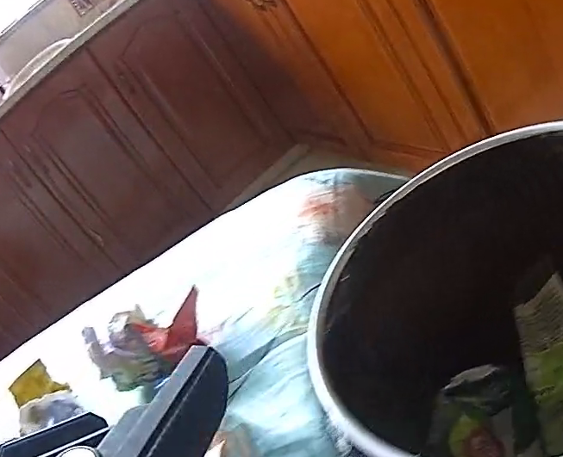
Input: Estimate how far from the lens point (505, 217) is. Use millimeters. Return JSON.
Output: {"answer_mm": 303}
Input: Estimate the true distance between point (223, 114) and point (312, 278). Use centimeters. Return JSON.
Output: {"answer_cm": 142.6}
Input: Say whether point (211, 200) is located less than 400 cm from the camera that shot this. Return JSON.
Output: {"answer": true}
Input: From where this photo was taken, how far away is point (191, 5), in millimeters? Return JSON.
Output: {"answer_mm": 1572}
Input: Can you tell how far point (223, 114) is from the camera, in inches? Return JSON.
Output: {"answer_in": 67.5}
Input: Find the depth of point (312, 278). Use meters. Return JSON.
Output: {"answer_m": 0.364}
